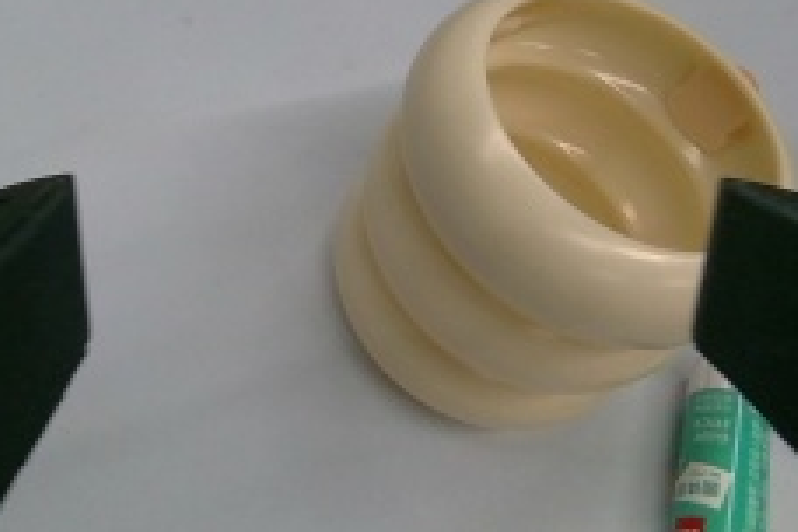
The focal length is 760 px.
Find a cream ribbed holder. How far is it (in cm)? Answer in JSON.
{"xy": [530, 208], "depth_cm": 16.0}
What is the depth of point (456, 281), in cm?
18.3
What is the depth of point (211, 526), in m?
0.201
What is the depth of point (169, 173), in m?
0.254
